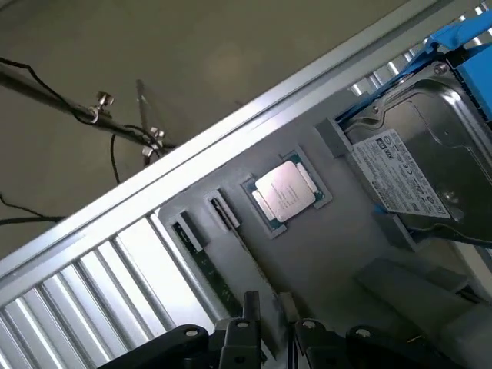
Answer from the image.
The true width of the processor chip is 4.4 cm.
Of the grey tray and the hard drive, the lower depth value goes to the hard drive.
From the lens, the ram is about 24.8 cm away.
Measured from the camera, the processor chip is 25.6 cm away.
